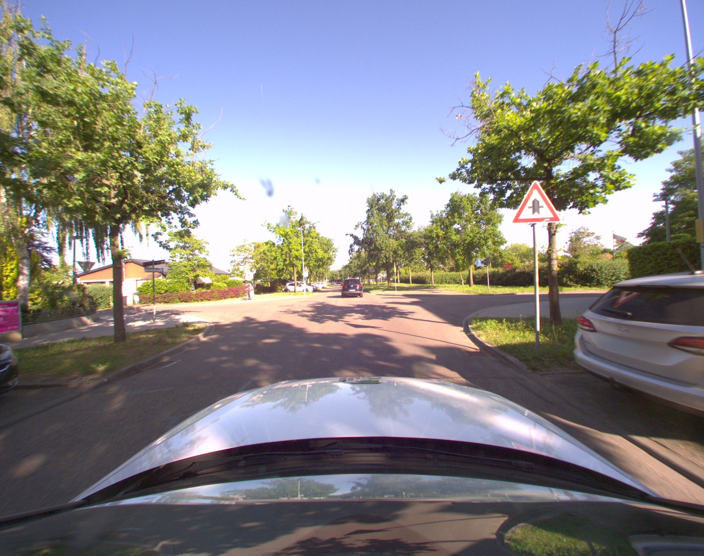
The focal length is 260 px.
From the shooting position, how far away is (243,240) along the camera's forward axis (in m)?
45.1

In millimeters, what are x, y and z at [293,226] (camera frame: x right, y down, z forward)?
(-8101, -6328, 33535)

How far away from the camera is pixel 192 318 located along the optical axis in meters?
13.1

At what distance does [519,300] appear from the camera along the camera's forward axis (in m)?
14.6

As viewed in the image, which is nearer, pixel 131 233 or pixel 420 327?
pixel 420 327

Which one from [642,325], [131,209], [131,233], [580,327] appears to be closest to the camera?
[642,325]

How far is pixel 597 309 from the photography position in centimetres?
310

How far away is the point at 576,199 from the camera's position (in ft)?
21.0

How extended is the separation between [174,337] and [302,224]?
89.9ft

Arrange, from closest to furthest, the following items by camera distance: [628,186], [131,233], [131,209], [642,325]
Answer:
1. [642,325]
2. [628,186]
3. [131,209]
4. [131,233]

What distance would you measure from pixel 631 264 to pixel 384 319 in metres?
9.64

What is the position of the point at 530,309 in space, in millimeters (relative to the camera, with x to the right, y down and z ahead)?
(6759, 1282, 10262)

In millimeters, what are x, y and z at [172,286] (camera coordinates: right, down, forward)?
(-18145, 997, 25870)

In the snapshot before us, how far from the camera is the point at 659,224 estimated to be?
69.9 feet

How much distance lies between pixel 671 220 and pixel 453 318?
25572 mm

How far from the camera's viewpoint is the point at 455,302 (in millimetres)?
14112

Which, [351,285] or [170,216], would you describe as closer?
[170,216]

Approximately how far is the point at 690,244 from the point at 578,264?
640 inches

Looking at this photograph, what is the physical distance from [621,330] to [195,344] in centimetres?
860

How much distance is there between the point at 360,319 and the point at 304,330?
2296mm

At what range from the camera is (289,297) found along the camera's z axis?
2804 cm

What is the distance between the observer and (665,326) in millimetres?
2391

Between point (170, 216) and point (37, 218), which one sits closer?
point (170, 216)
